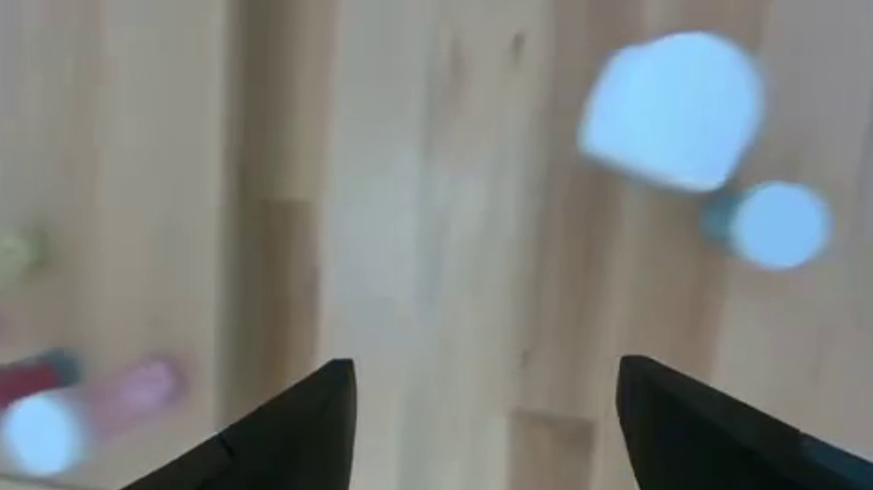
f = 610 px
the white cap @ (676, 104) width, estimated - 5 centimeters
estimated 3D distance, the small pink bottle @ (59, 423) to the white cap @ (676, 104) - 21 centimeters
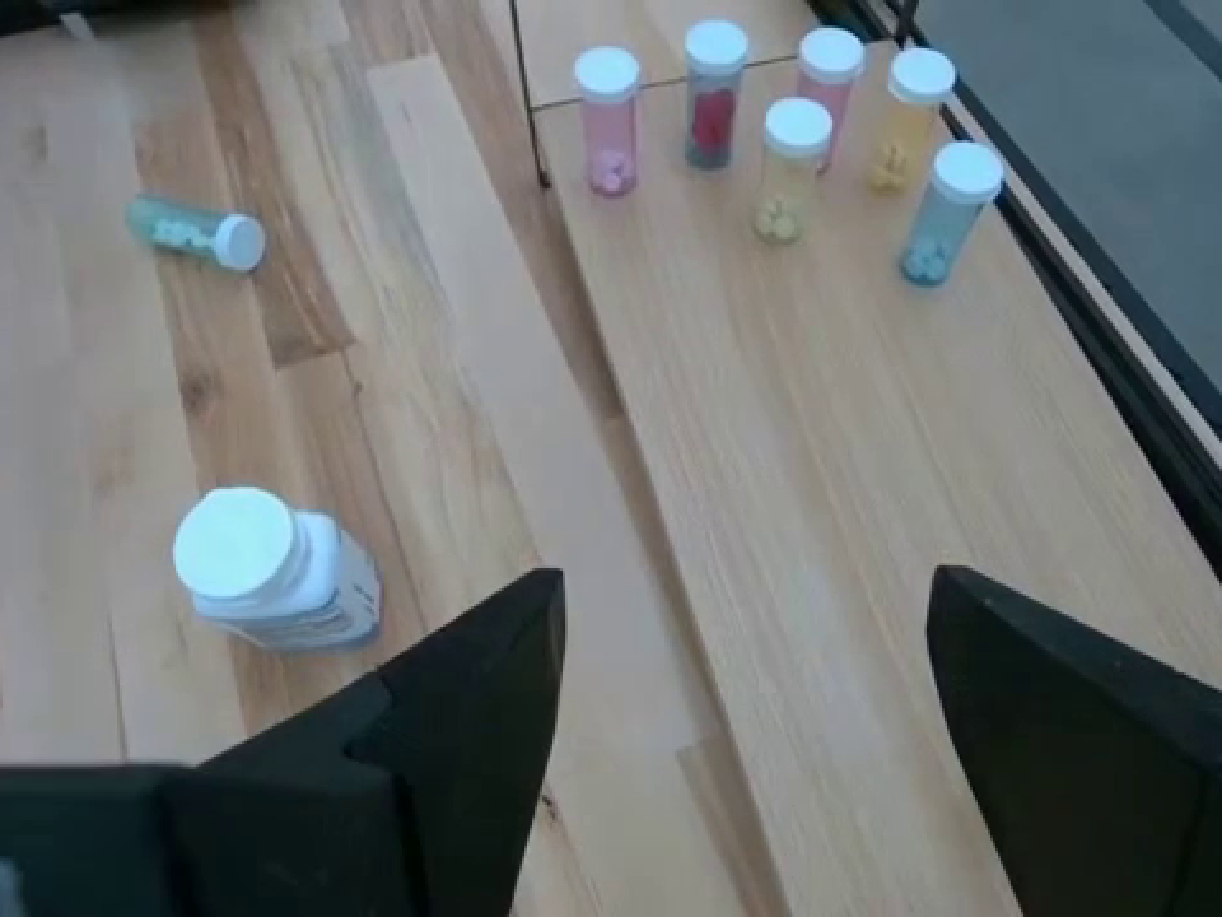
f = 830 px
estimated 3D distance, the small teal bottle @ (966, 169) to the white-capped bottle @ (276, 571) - 29 centimeters
